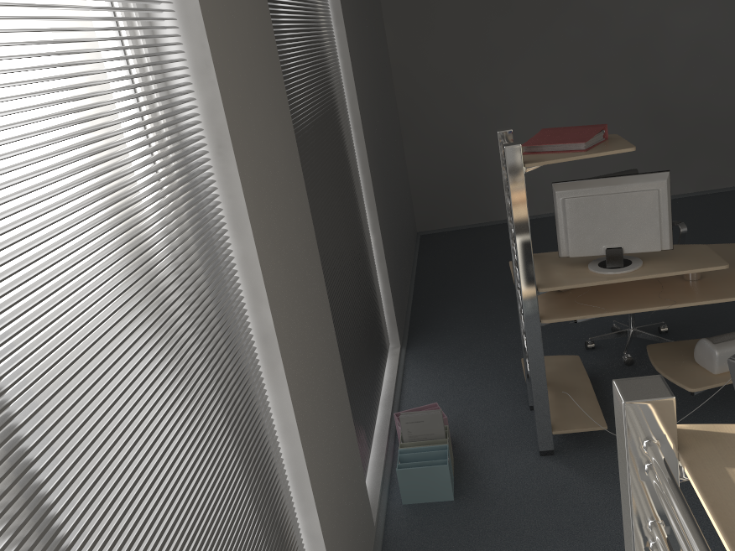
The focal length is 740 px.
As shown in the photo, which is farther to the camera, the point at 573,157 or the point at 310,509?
the point at 573,157

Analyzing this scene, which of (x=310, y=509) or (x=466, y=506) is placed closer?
(x=310, y=509)

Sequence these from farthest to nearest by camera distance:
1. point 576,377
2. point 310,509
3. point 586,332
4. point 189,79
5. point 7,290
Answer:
point 586,332 > point 576,377 > point 310,509 > point 189,79 > point 7,290

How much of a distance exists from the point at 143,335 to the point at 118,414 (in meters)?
0.18

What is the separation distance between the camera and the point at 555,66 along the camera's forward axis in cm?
746

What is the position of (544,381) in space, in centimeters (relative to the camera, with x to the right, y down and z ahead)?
(85, 51, 359)

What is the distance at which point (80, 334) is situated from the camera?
1.26 meters

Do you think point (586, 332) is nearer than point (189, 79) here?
No

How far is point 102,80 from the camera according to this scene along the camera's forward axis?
57.6 inches

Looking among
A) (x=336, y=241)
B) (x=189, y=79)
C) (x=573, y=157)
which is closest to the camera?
(x=189, y=79)

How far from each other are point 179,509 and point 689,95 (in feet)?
23.8

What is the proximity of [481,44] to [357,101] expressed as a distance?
3228 millimetres

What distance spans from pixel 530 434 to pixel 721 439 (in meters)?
2.92

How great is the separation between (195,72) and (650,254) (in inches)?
98.5

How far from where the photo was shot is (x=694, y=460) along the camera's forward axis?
41.4 inches

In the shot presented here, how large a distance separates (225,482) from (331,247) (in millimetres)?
1888

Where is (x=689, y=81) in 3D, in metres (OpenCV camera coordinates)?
(3.15, -1.90, 7.38)

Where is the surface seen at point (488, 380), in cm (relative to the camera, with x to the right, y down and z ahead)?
(75, 65, 460)

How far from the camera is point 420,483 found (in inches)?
137

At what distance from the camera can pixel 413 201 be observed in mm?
8032

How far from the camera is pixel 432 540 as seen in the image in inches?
128

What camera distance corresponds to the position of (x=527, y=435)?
3.93m

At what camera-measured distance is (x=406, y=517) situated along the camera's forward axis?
3433mm
